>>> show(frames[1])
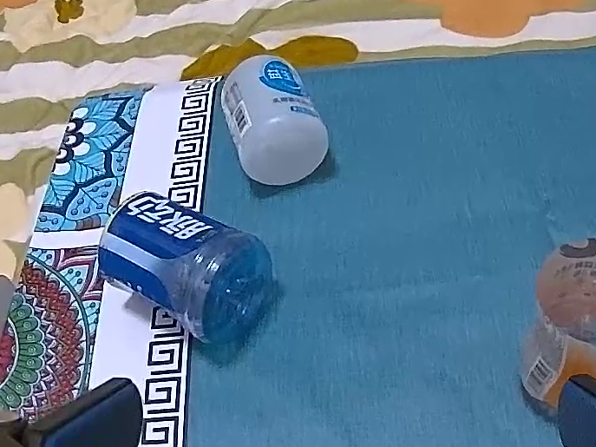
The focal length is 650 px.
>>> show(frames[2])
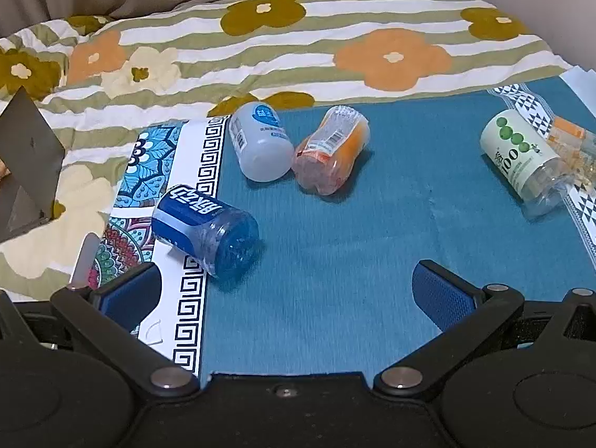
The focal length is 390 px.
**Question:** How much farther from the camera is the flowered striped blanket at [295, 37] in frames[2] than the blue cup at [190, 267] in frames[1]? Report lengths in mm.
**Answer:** 697

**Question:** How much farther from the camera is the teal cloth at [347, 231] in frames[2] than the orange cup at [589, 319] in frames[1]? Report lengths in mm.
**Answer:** 110

